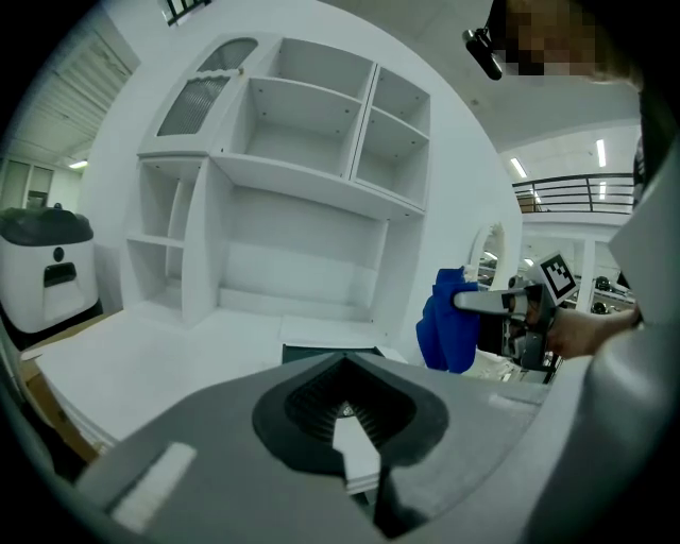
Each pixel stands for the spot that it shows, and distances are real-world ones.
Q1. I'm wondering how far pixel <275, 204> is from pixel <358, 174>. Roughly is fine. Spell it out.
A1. Fifteen inches.

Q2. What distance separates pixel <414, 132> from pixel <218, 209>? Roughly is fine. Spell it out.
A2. Thirty inches.

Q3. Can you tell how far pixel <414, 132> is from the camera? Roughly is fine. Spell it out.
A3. Eighteen inches.

